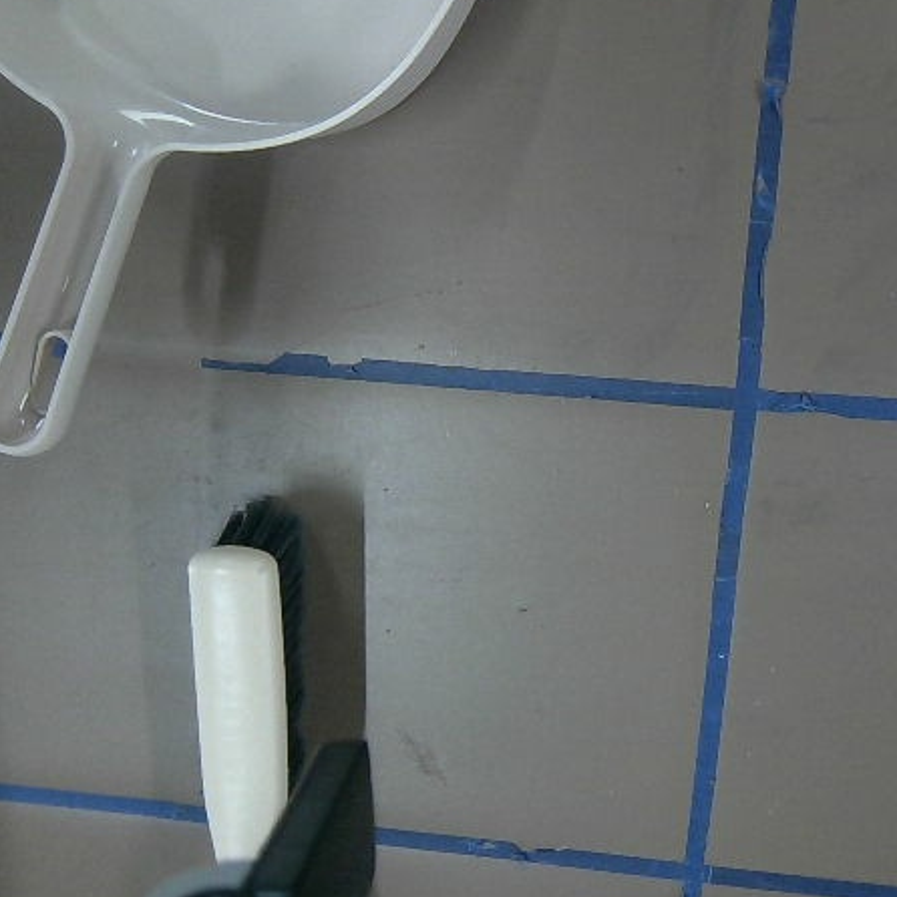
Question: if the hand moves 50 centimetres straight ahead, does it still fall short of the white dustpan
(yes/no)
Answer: no

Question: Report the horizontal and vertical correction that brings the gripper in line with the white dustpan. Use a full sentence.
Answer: Lining up the fingers on the white dustpan means moving them 19.5 centimetres left and 19.2 centimetres up.

